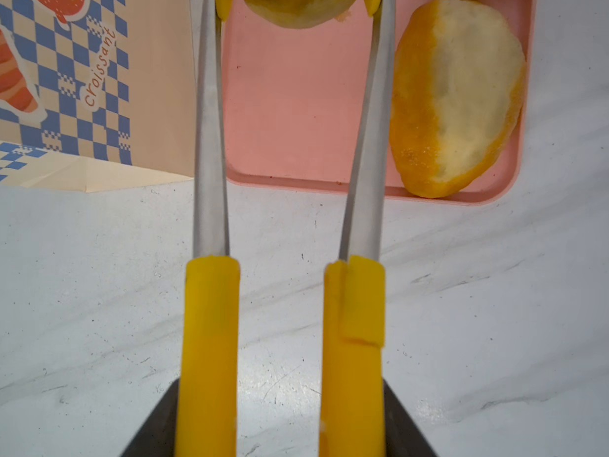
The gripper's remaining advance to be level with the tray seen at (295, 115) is 26.0 cm.
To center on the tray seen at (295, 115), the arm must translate right.
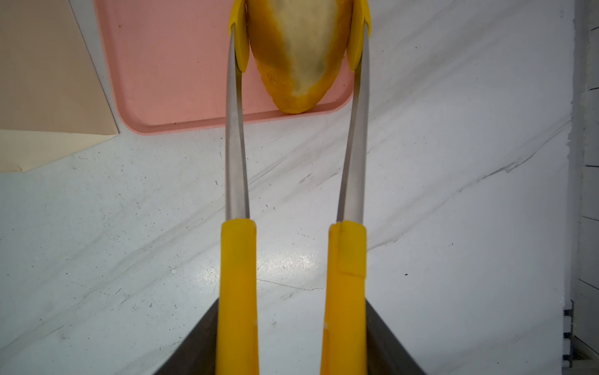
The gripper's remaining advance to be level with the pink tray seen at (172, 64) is 20.1 cm.
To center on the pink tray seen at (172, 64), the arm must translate left.
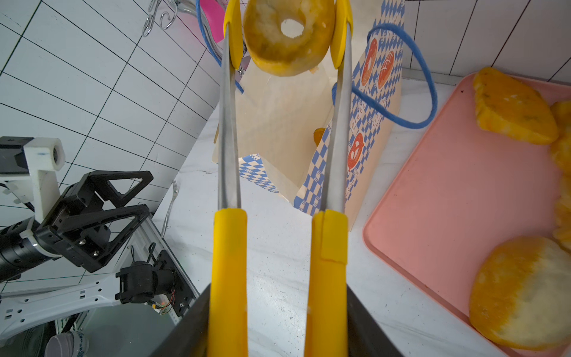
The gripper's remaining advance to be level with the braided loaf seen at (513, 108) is 25.8 cm.
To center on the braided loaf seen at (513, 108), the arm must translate right.
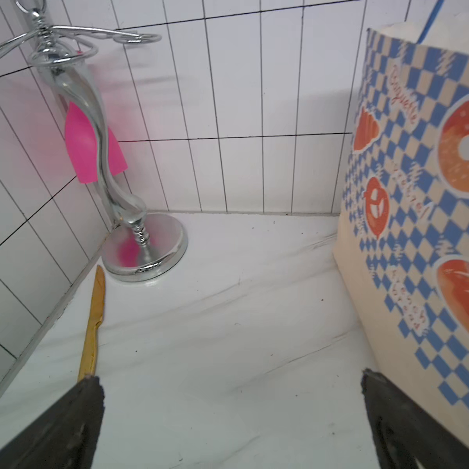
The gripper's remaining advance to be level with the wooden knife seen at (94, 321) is 21.5 cm.
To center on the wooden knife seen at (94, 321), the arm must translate left.
